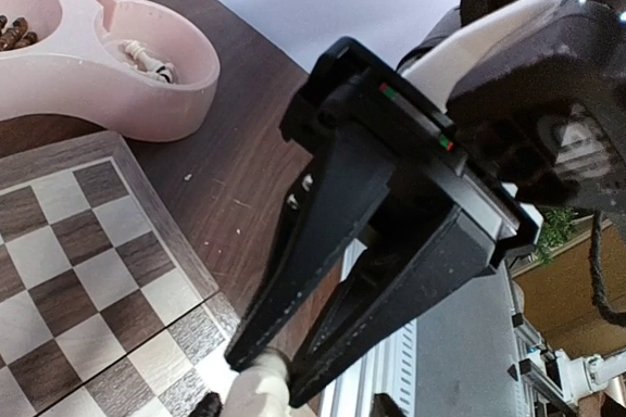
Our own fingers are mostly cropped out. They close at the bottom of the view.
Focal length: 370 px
### Which way to the pink double bowl at (78, 74) from the tool tip, left or right?
Left.

### Along the line the hand is pointing, how far ahead of the fingertips does the pink double bowl at (78, 74) lie?
18.7 cm.

